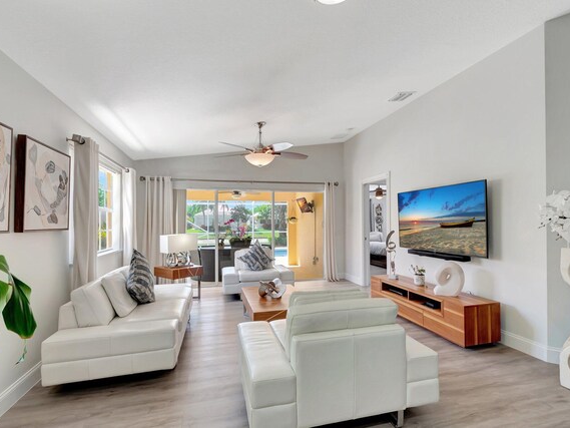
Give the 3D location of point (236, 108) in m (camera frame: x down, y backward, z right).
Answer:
(-1.29, -3.87, -0.59)

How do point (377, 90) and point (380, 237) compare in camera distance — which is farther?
point (380, 237)

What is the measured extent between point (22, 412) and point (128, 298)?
1180 mm

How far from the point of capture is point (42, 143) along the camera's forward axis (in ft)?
8.79

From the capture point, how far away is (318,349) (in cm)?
179

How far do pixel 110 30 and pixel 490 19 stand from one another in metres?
3.03

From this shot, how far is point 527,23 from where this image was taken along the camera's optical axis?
2861mm

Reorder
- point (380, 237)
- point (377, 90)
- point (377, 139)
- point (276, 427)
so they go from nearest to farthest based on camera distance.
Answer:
point (276, 427), point (377, 90), point (377, 139), point (380, 237)

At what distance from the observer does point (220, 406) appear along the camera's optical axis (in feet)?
7.51

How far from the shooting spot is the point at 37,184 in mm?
2628

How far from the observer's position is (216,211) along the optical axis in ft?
21.9

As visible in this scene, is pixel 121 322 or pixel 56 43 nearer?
pixel 56 43

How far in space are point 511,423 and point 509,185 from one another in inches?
88.3

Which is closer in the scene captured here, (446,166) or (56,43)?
(56,43)

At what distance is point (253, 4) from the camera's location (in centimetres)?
201

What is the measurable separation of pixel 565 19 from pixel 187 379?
466cm

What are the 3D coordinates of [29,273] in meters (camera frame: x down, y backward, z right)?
(0.47, -2.54, -2.03)

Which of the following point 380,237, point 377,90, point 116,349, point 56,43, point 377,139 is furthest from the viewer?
point 380,237

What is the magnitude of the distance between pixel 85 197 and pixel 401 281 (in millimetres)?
4082

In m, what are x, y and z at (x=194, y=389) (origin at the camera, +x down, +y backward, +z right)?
(1.40, -2.53, -0.72)

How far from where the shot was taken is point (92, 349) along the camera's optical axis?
2476mm

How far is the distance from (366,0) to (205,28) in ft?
3.72

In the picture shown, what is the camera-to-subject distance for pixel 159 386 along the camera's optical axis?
2.58 m
